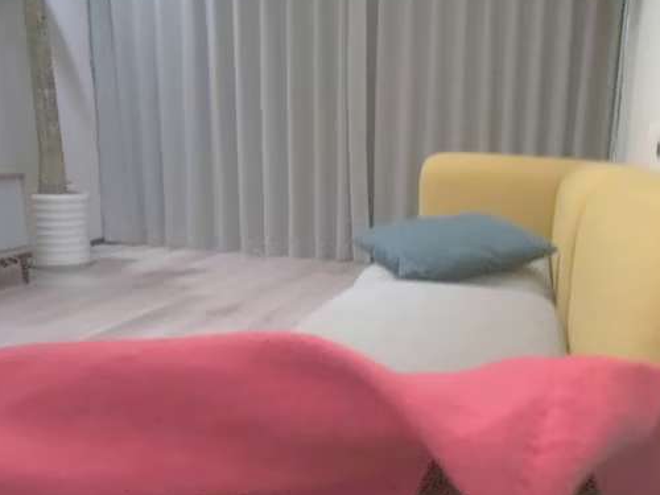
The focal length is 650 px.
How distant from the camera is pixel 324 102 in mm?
3984

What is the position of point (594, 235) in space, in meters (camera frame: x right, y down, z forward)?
(0.487, -0.030, 1.158)

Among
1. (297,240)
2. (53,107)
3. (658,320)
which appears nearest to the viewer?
(658,320)

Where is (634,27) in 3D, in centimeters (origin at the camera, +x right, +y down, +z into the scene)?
(148.6, -111.3, 312.6)

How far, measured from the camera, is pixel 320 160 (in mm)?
4035

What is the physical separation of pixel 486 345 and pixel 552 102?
283.1 centimetres

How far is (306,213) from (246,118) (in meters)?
0.629

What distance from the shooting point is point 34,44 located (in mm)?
3607

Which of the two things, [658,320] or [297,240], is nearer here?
[658,320]

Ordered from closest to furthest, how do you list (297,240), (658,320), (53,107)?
(658,320) → (53,107) → (297,240)

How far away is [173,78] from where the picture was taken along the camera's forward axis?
4236 millimetres

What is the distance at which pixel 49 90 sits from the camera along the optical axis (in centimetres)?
366.7

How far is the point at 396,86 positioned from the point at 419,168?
463 mm

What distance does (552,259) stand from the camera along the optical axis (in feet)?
6.751

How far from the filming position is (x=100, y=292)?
10.331ft

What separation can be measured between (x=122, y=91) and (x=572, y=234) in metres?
3.337

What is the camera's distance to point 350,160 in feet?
13.045

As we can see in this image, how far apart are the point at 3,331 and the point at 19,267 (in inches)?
46.83

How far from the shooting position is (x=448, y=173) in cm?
295.6

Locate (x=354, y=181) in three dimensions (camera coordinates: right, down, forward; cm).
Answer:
(15.3, -38.1, 398.2)

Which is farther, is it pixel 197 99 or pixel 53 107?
pixel 197 99

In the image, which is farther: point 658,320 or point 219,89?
point 219,89

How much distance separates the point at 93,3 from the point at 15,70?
779 mm
